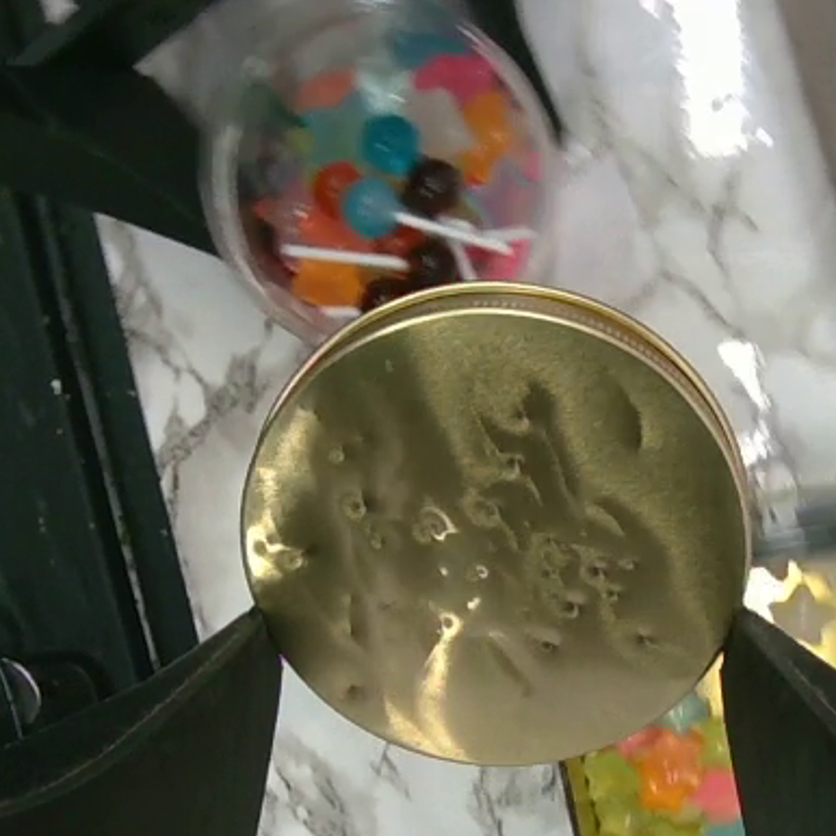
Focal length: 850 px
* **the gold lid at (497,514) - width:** 8.0 centimeters
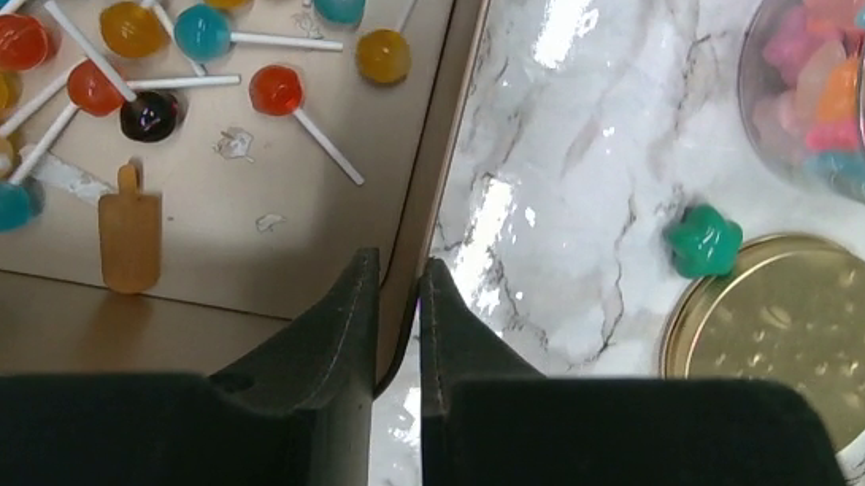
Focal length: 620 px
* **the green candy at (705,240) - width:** 2.2 centimeters
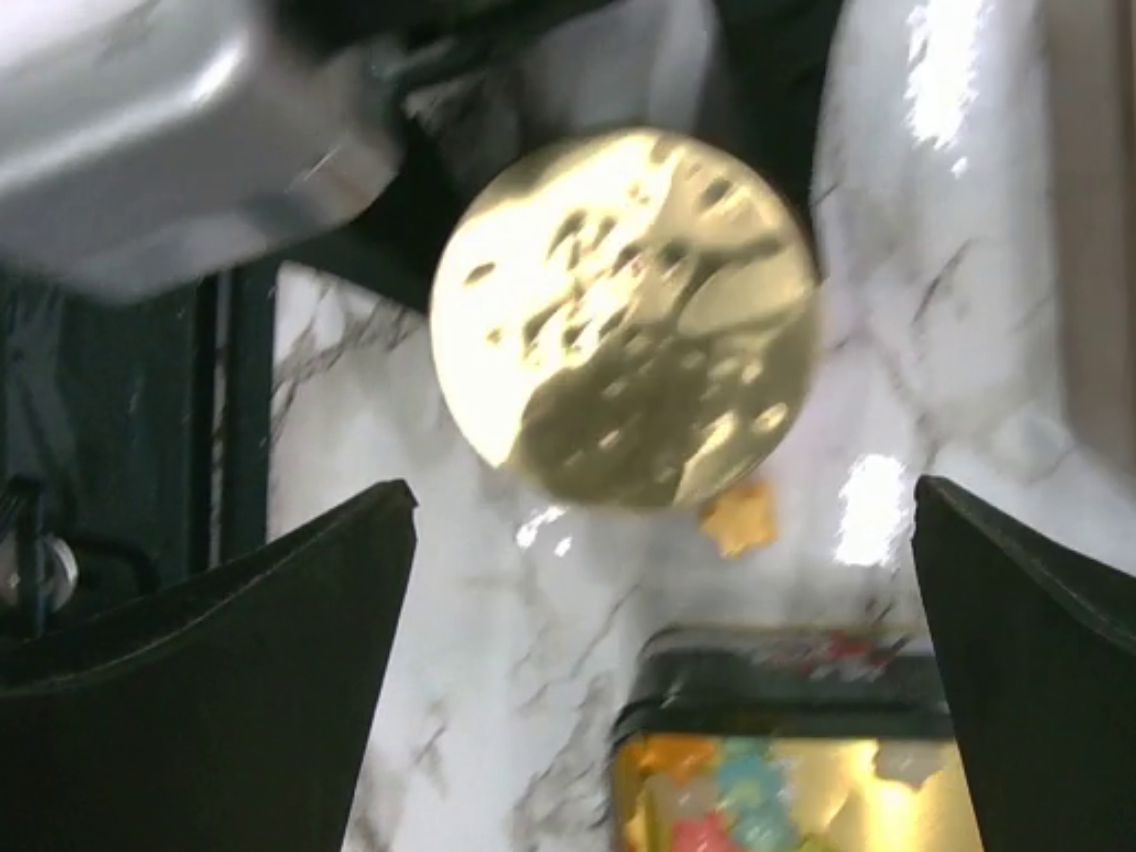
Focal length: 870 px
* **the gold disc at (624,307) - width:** 8.2 centimeters
